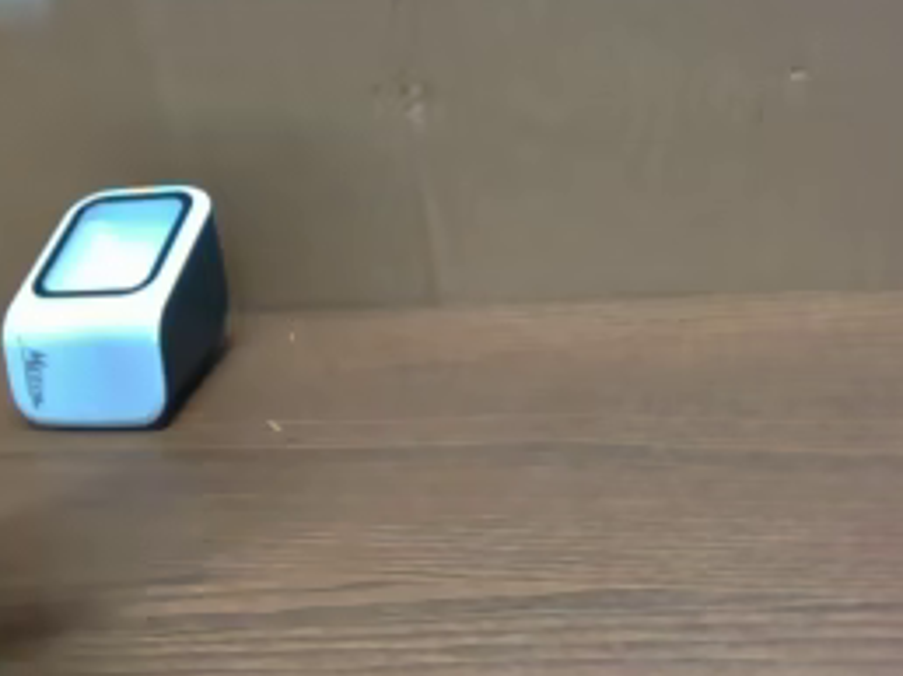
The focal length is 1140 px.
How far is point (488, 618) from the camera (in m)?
0.40
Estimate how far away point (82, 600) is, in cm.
44.6
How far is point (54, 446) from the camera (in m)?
0.57
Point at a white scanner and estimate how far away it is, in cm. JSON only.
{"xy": [113, 306], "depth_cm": 56.2}
